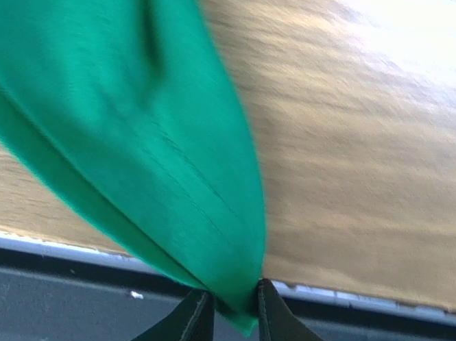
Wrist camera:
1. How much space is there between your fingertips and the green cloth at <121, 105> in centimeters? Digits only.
6.9
